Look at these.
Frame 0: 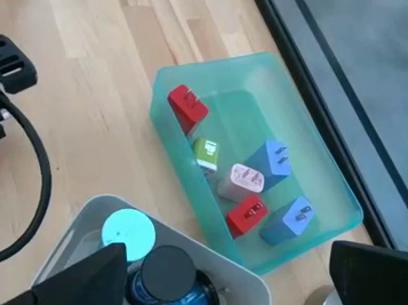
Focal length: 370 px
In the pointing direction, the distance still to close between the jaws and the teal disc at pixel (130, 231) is 17.9 centimeters.
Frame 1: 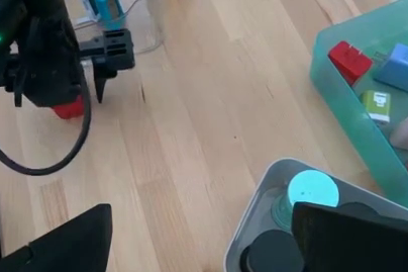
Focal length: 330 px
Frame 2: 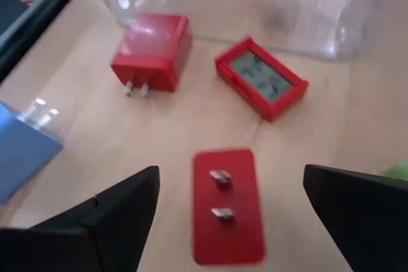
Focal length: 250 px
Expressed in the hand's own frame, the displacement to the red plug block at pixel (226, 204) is 0.5 centimeters left, 0.4 centimeters down and 1.4 centimeters back.
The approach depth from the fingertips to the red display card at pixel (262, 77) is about 8.3 centimeters.
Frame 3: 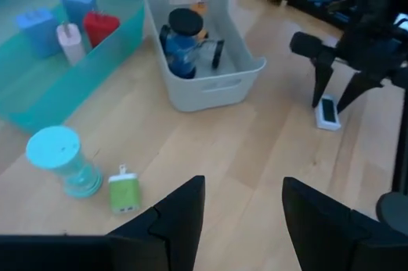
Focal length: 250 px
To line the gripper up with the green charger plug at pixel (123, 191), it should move 11.9 centimeters left and 9.3 centimeters down.
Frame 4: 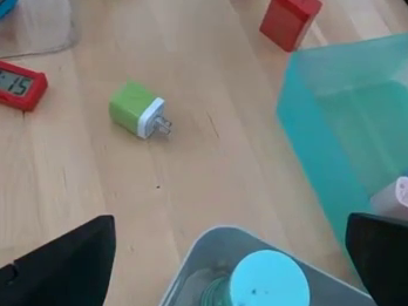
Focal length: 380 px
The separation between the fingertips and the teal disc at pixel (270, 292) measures 10.5 centimeters.
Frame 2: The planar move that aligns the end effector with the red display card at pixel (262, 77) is 2.5 centimeters right and 3.3 centimeters up.
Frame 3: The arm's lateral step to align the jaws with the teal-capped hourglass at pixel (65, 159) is 14.9 centimeters left.
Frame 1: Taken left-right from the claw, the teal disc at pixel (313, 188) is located 11.3 centimeters right.
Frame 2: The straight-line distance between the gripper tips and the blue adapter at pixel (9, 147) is 14.0 centimeters.
